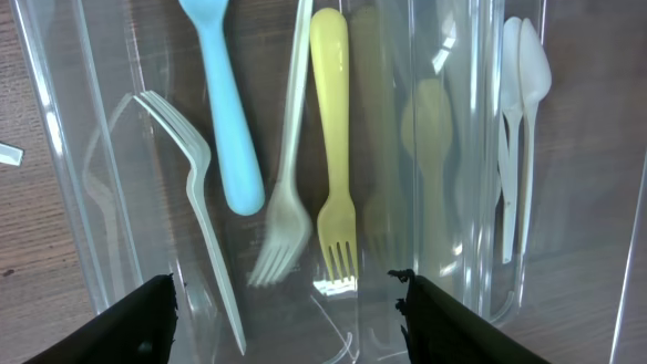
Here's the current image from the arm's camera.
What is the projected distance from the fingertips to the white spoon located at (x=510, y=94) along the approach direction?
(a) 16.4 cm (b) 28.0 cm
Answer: (a)
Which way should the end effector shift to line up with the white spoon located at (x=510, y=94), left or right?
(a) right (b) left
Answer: (a)
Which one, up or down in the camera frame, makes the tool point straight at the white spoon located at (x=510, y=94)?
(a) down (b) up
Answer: (b)
